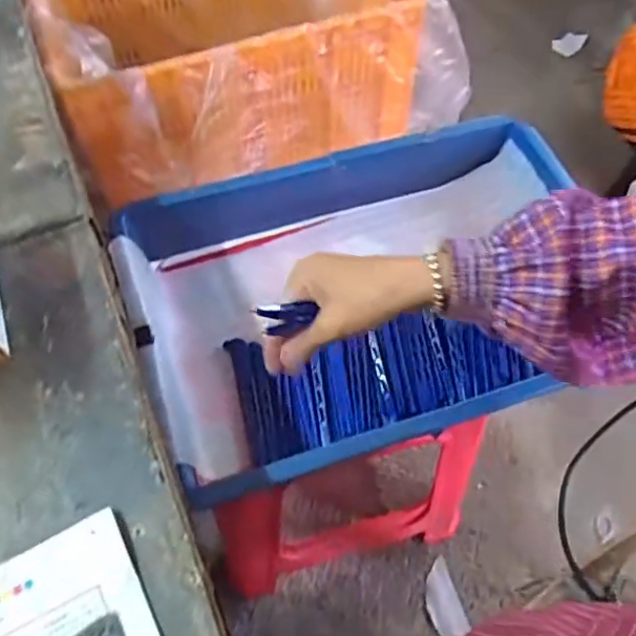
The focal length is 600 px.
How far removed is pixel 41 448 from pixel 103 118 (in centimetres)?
45.4

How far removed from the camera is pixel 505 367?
20.98 inches

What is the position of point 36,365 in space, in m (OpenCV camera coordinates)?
(-0.176, 0.030, 0.375)

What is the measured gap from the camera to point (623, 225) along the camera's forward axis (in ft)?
1.180

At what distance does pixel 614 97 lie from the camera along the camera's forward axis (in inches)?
46.08

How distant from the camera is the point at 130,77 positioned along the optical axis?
65.9cm

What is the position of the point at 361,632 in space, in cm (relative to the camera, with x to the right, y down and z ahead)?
(6.3, 45.5, 86.7)

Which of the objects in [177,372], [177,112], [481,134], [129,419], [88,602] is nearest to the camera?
[88,602]

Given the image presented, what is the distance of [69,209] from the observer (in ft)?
1.432

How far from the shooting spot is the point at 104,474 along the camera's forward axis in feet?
1.131

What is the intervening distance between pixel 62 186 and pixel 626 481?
2.806ft

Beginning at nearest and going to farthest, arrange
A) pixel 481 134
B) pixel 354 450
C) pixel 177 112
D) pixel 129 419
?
1. pixel 129 419
2. pixel 354 450
3. pixel 481 134
4. pixel 177 112

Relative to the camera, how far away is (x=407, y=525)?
2.586 feet

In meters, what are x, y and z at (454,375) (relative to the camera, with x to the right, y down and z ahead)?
(0.121, 0.051, 0.530)

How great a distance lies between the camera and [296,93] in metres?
0.782

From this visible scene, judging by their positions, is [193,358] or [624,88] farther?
[624,88]

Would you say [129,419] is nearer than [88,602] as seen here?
No

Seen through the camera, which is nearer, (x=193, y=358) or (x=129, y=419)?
(x=129, y=419)

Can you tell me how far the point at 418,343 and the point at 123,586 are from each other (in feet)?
1.046

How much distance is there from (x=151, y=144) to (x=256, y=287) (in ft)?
0.842

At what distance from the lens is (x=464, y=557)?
0.914 m

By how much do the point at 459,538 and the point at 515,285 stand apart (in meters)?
0.671

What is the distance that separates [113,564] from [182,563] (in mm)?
36
